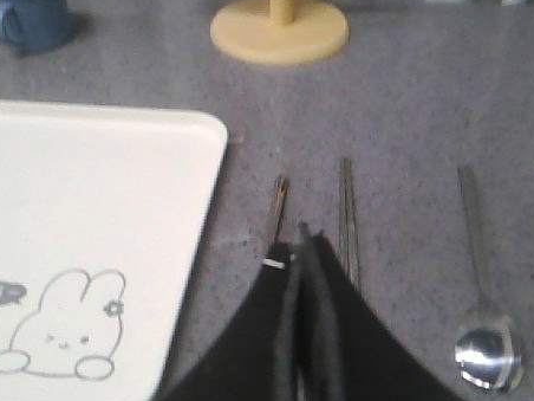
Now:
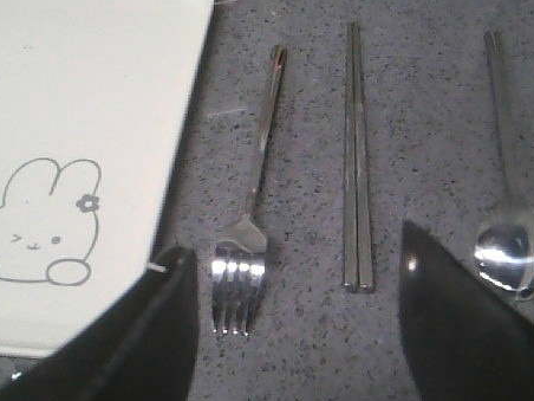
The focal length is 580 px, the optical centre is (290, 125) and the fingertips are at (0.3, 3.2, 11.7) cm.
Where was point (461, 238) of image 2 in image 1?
[443, 340]
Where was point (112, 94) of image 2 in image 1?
[138, 215]
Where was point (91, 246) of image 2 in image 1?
[115, 345]
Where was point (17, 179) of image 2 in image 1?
[52, 287]
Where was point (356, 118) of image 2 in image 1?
[348, 236]
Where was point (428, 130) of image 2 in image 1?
[411, 247]
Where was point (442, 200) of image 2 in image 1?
[426, 307]
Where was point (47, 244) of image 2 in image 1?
[76, 343]
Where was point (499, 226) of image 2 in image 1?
[475, 330]
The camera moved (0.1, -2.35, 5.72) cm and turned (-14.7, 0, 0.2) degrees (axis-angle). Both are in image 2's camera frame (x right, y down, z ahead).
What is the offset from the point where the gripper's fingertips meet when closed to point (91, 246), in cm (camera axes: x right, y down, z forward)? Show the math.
In image 1: (115, 345)
Lens distortion: small
Without the rotation = (115, 345) rotated by (14.7, 0, -0.2) degrees = (126, 187)
Disparity in y = 187 - 246 = -59 px
Pixels from centre = 187 - 125 = 62 px
Depth = (focal length * move down - pixels from centre * move ahead) / disparity = (580 * (-2.35) - 62 * 5.72) / (-59) = (-1363 - 354.64) / (-59) = -1717.64 / (-59) = 29.1 cm
Right of the camera = (x - centre x) * depth / focal length = (91 - 290) * 29.1 / 580 = -10.0 cm
Down from the camera = (y - centre y) * depth / focal length = (246 - 125) * 29.1 / 580 = 6.1 cm
Offset = (right, down, depth) - fingertips = (-10.0, 6.1, 29.1) - (0.3, 3.2, 11.7) = (-10.3, 2.9, 17.4) cm
Between the fingers? no
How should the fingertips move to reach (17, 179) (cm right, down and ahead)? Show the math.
In image 1: (52, 287)
Lens distortion: small
Without the rotation = (52, 287) rotated by (14.7, 0, -0.2) degrees = (61, 135)
Disparity in x = 61 - 17 = 44 px
Pixels from centre = 61 - 290 = -229 px
Depth = (focal length * move right - pixels from centre * move ahead) / disparity = (580 * 0.1 - (-229) * 5.72) / 44 = (58 - (-1309.88)) / 44 = 1367.88 / 44 = 31.1 cm
Right of the camera ≈ -14.5 cm
Down from the camera ≈ 2.8 cm
Offset = (right, down, depth) - fingertips = (-14.5, 2.8, 31.1) - (0.3, 3.2, 11.7) = (-14.8, -0.4, 19.4) cm
Between the fingers? no
